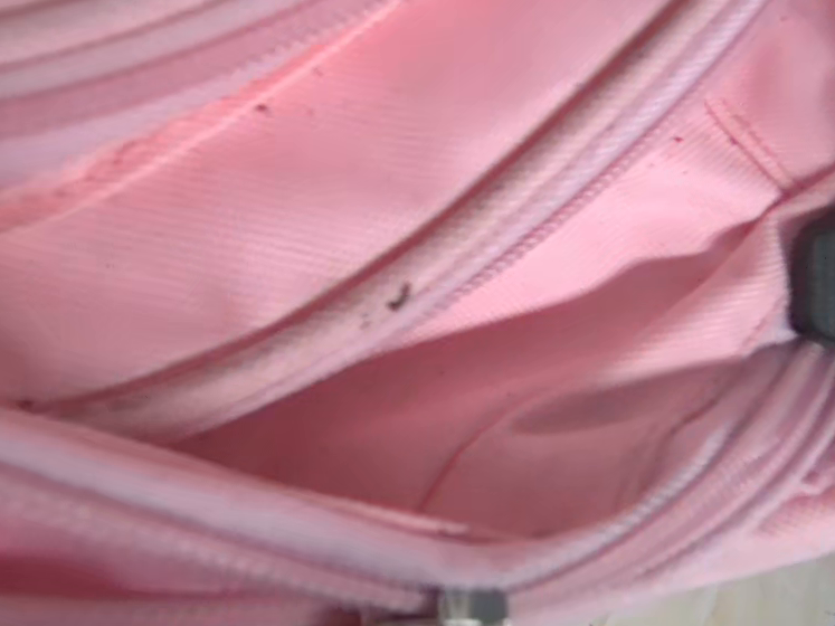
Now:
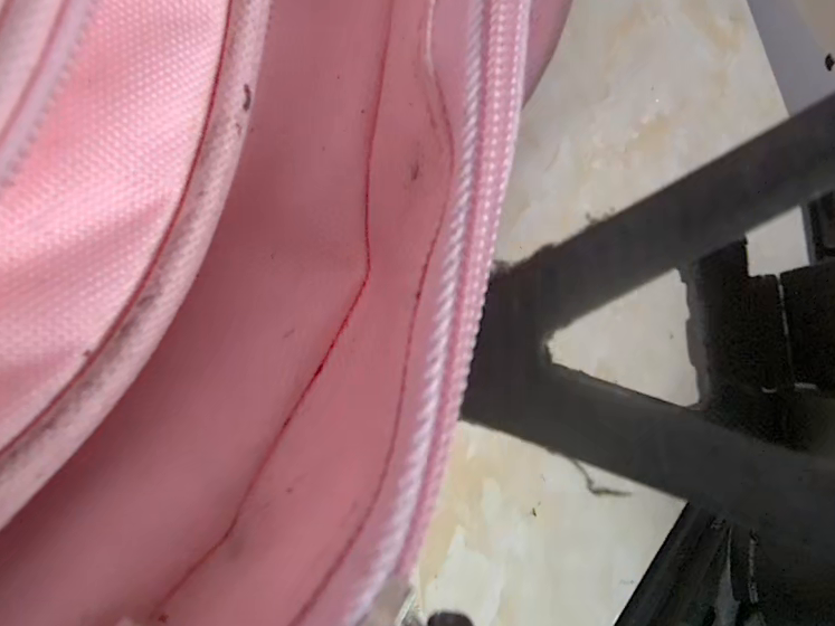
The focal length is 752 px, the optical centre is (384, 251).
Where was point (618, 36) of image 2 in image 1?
out of view
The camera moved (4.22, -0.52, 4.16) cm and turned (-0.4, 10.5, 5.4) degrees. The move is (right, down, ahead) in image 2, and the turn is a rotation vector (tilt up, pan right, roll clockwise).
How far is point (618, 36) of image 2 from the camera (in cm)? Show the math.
Same point in image 1: out of view, so can't triangulate
Depth ~ 39.1 cm
